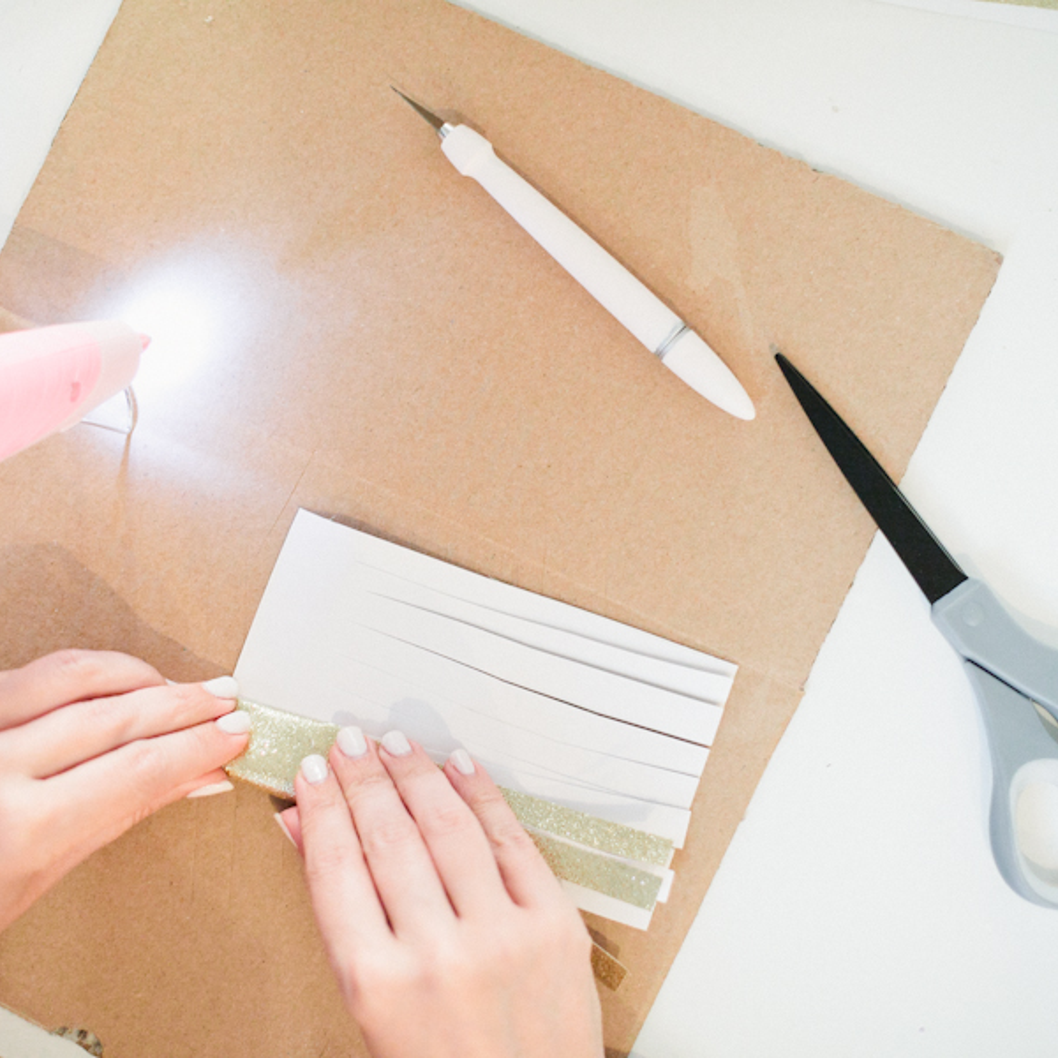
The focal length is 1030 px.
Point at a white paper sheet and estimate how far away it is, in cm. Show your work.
Position in the image: (485, 678)
Endpoints: (263, 596), (704, 759)
Apparent size = √((704 − 263)² + (759 − 596)²) = 470 px
Physical size ≈ 16.2 cm
Distance = focal length × physical size ÷ apparent size = 1030 × 16.2 ÷ 470 = 35.5 cm
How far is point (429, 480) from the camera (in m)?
0.362
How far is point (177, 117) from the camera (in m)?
0.364
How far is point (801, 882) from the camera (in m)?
0.366
